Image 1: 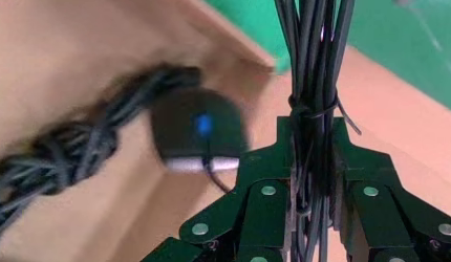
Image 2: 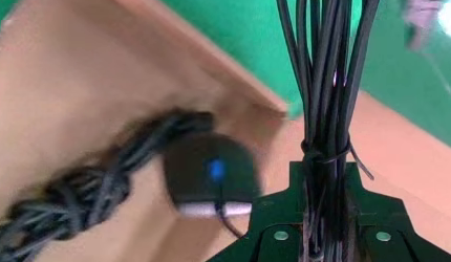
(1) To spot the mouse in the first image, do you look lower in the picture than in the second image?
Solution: no
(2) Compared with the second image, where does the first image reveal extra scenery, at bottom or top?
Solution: bottom
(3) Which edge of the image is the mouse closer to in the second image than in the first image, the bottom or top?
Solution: bottom
